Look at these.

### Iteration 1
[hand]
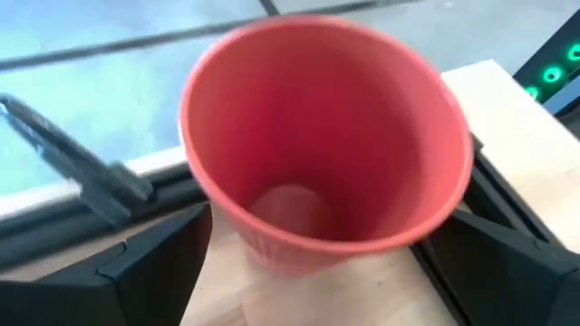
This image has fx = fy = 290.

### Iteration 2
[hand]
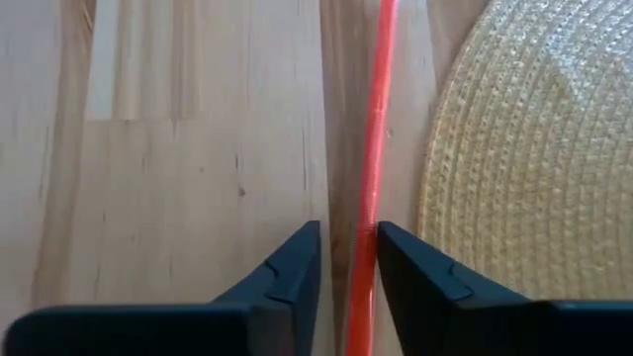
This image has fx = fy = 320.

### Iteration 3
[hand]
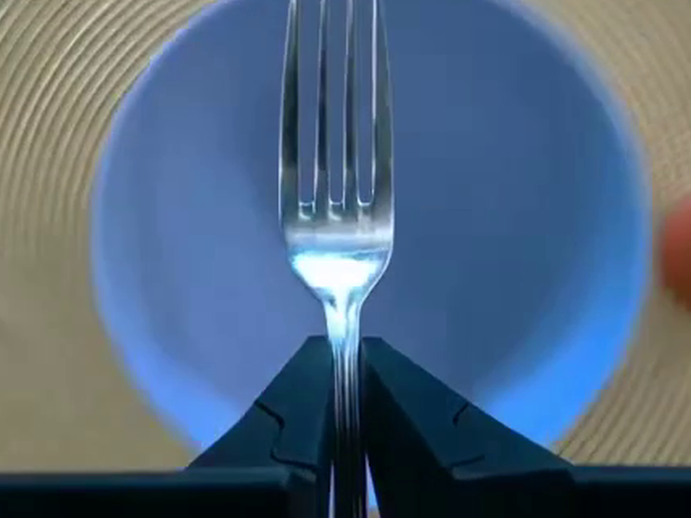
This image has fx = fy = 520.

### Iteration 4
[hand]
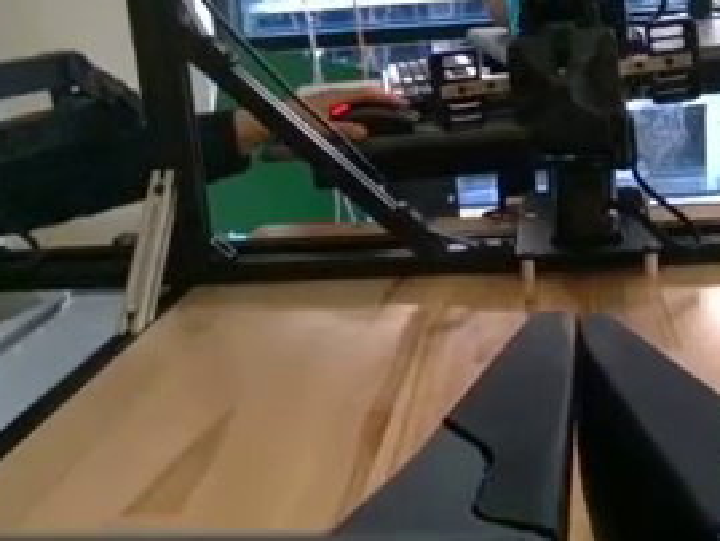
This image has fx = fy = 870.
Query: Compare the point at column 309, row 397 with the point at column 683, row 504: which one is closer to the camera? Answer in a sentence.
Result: Of the point at column 309, row 397 and the point at column 683, row 504, the one in front from the camera's view is the point at column 683, row 504.
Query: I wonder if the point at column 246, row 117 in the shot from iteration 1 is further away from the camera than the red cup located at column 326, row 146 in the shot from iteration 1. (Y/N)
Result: N.
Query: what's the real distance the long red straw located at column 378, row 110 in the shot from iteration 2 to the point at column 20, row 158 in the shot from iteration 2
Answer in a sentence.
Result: Going straight from the long red straw located at column 378, row 110 in the shot from iteration 2 to the point at column 20, row 158 in the shot from iteration 2 covers 12.5 centimetres.
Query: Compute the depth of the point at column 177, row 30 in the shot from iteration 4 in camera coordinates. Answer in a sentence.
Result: The distance from the camera to the point at column 177, row 30 in the shot from iteration 4 comes out to 74.6 centimetres.
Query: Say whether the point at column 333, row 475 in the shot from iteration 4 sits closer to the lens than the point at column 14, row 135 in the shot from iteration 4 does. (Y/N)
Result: Y.
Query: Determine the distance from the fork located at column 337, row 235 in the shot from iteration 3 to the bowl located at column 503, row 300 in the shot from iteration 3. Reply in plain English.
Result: Straight-line distance, the fork located at column 337, row 235 in the shot from iteration 3 to the bowl located at column 503, row 300 in the shot from iteration 3: 8.7 centimetres.
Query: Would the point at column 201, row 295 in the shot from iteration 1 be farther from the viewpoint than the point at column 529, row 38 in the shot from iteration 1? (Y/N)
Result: N.
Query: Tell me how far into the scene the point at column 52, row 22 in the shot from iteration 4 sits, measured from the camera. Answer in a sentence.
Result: The picture puts the point at column 52, row 22 in the shot from iteration 4 at a depth of 344.9 centimetres.
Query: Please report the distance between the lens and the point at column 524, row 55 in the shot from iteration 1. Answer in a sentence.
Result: Relative to the camera, the point at column 524, row 55 in the shot from iteration 1 sits at a depth of 174.4 centimetres.
